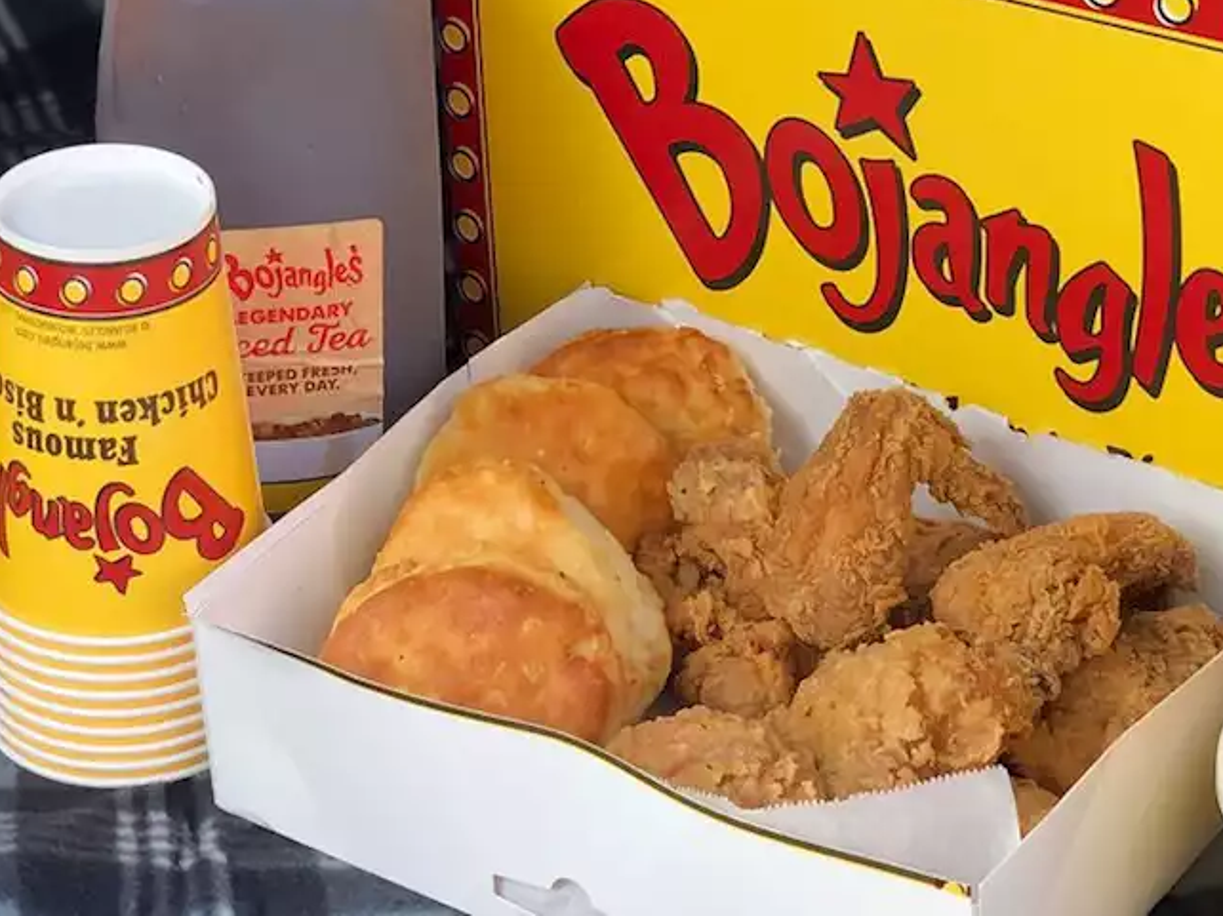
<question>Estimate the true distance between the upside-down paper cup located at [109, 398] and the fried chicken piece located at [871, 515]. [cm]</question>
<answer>21.1 centimetres</answer>
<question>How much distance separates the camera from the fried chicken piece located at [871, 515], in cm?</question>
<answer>107.2 centimetres</answer>
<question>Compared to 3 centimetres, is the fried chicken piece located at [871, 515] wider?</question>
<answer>Yes</answer>
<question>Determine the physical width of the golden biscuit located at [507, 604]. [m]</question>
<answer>0.083 metres</answer>
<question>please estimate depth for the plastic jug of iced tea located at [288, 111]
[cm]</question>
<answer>115.3 centimetres</answer>
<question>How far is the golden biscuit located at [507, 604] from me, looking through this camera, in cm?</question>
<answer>102.4 centimetres</answer>
